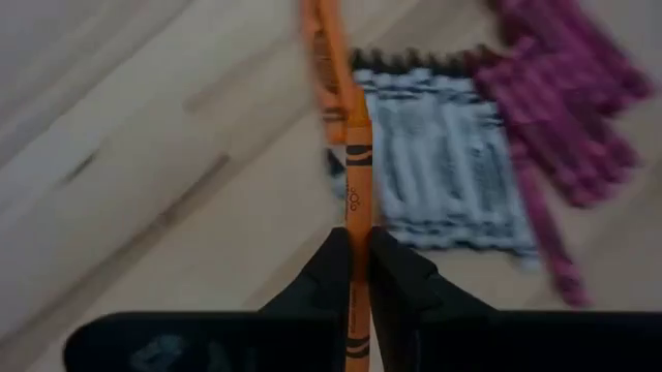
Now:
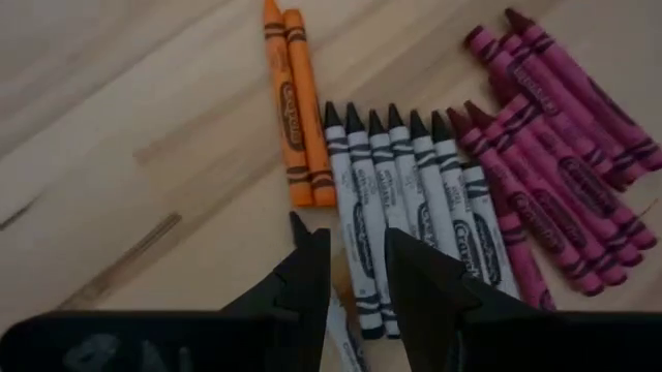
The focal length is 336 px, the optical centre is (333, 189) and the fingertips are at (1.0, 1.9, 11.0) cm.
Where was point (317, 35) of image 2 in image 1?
out of view
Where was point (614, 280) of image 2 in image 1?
[604, 195]
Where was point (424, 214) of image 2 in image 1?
[443, 144]
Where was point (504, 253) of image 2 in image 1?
[510, 175]
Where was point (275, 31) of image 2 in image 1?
out of view
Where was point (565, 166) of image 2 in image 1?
[564, 99]
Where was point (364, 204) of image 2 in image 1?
[391, 138]
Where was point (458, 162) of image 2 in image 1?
[473, 98]
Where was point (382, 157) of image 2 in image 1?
[406, 96]
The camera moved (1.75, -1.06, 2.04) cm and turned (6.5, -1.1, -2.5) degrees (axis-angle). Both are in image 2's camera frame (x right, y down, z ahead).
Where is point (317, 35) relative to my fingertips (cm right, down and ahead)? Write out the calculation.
In image 1: out of view, so can't triangulate
Depth ≈ 14.6 cm
Right of the camera = (x − centre x) × depth ÷ focal length = (317 − 333) × 14.6 ÷ 336 = -0.7 cm
Down from the camera = (y − centre y) × depth ÷ focal length = (35 − 189) × 14.6 ÷ 336 = -6.7 cm
From the fingertips = (right, down, depth) − fingertips = (-0.7, -6.7, 14.6) − (1.0, 1.9, 11.0) = (-1.7, -8.6, 3.6) cm
Between the fingers? no
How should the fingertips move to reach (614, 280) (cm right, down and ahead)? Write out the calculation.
In image 1: (604, 195)
Lens distortion: small
Corrected for the turn = (604, 195) rotated by (-6.5, 1.1, 2.5) degrees = (616, 246)
Parallax in y = 246 − 280 = -34 px
Pixels from centre = 246 − 189 = 57 px
Depth = (focal length × move down − pixels from centre × move ahead) ÷ parallax = (336 × (-1.06) − 57 × 2.04) ÷ (-34) = (-356.16 − 116.28) ÷ (-34) = -472.44 ÷ (-34) = 13.9 cm
Right of the camera ≈ 11.8 cm
Down from the camera ≈ 3.8 cm
From the fingertips = (right, down, depth) − fingertips = (11.8, 3.8, 13.9) − (1.0, 1.9, 11.0) = (10.8, 1.9, 2.9) cm
Between the fingers? no
